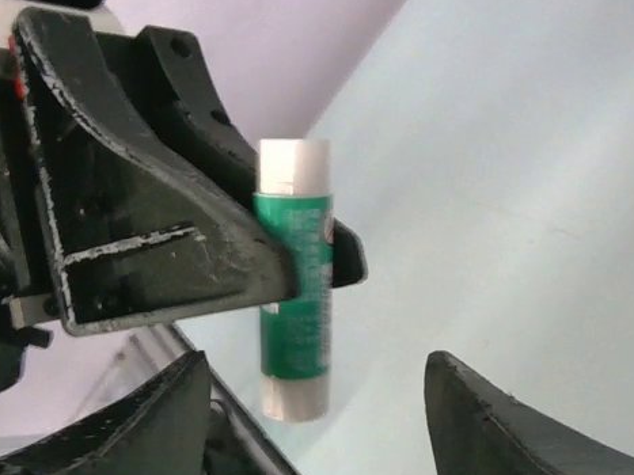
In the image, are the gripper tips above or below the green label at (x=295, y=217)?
below
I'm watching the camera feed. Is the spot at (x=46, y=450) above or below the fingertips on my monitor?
below
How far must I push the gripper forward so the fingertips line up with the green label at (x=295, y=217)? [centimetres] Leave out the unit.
2.3
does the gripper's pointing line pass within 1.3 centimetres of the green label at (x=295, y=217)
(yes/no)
no
